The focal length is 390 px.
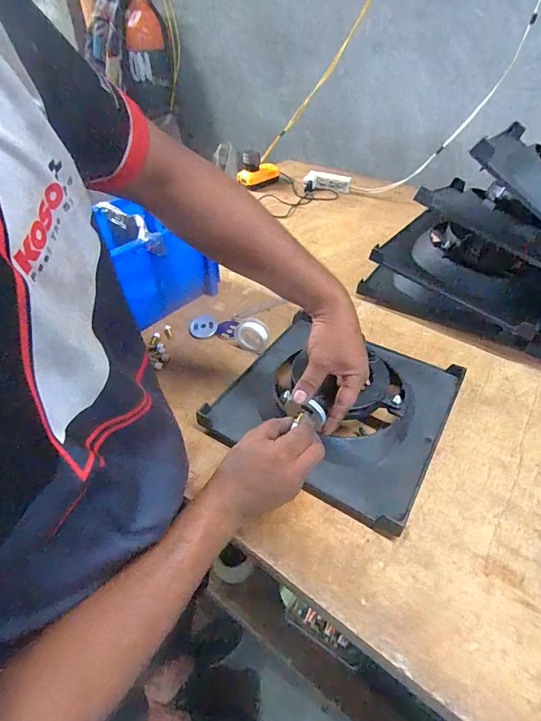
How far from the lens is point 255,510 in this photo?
40.2 cm

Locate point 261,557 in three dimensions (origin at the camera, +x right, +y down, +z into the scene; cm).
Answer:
(-1.0, 22.0, 44.5)

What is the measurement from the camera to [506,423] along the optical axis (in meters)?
0.589

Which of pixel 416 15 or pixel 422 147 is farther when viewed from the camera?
pixel 422 147

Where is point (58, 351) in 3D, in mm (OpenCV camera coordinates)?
(-133, -6, 243)

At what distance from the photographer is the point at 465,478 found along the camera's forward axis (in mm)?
521

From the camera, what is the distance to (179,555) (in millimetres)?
352

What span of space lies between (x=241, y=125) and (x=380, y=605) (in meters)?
1.696

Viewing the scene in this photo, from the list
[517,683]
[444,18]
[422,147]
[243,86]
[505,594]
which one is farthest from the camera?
[243,86]

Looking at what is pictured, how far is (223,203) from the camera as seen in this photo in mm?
401

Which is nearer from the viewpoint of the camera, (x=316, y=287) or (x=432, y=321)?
(x=316, y=287)

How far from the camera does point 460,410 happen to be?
0.605m

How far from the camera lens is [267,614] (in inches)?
35.64

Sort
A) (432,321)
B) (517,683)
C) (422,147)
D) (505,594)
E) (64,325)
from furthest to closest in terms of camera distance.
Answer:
1. (422,147)
2. (432,321)
3. (505,594)
4. (517,683)
5. (64,325)

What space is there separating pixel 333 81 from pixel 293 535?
4.390ft

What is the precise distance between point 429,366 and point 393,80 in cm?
101.5

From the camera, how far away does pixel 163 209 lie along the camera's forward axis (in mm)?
410

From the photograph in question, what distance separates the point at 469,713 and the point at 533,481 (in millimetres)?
278

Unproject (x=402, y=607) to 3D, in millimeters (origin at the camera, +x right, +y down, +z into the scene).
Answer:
(133, 251, 408)

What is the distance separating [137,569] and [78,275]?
0.248 meters

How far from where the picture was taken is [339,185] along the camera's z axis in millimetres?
1231

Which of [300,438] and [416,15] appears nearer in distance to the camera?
[300,438]

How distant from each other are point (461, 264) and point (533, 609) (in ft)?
1.677
